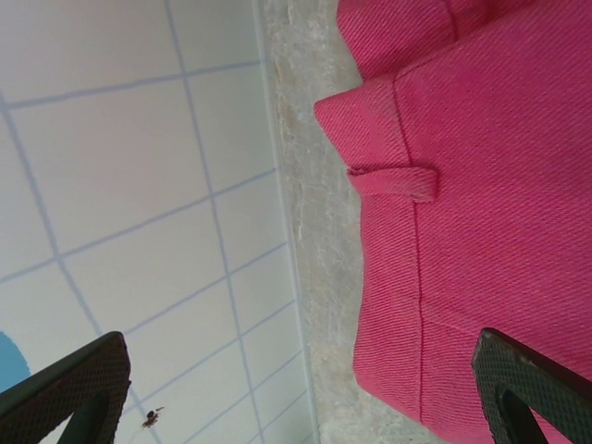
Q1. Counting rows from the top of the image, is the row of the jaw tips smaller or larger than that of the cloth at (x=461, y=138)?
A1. larger

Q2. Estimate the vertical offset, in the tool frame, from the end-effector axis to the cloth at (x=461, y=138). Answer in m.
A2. 0.043 m up

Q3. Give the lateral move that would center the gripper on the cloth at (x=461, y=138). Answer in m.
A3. 0.057 m right

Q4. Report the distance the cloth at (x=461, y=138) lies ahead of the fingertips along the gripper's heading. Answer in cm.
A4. 5.8 cm

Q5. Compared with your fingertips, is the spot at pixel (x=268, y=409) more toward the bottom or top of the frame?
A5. bottom

